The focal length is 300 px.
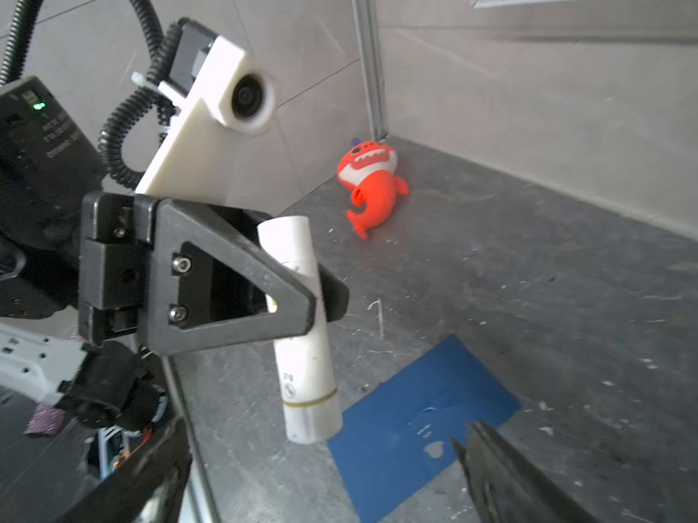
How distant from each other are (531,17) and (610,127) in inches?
7.81

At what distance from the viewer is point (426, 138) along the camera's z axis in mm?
767

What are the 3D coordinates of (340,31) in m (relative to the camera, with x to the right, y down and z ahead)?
(-0.024, -0.501, 0.693)

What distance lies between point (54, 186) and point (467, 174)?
25.97 inches

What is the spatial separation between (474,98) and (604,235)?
331mm

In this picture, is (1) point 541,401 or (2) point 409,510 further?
(1) point 541,401

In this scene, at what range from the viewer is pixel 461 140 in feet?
2.285

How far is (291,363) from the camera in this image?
121 mm

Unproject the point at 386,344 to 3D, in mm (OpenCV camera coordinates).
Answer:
(52, 115, 446)

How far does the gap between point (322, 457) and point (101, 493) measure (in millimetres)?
355

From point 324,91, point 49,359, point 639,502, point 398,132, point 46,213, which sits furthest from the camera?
point 398,132

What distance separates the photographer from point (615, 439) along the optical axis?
330 millimetres

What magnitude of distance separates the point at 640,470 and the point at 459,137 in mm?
599

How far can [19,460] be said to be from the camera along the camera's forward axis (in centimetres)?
43.4

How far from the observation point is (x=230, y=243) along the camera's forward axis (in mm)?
120

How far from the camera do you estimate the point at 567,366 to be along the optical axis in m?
0.382

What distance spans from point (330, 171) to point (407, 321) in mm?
529

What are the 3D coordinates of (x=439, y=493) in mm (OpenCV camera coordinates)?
(95, 232, 325)

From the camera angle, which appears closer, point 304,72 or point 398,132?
point 304,72

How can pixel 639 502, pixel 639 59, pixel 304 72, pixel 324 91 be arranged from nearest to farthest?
pixel 639 502, pixel 639 59, pixel 304 72, pixel 324 91

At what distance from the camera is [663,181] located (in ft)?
1.550

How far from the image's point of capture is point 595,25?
1.426 feet
